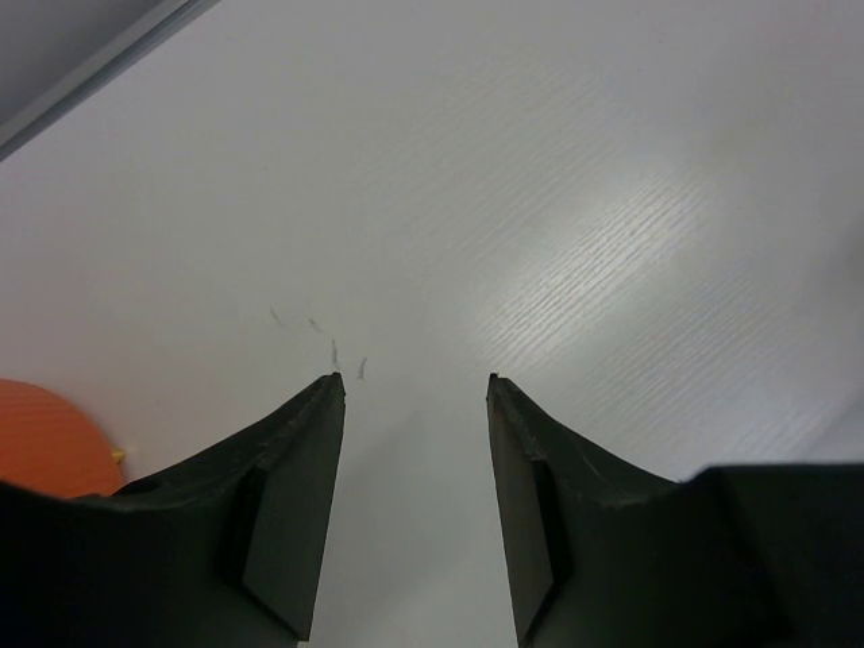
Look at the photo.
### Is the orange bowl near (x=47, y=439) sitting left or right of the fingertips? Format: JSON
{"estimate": "left"}

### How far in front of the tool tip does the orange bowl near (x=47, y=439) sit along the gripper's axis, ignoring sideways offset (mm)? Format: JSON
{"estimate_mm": 30}

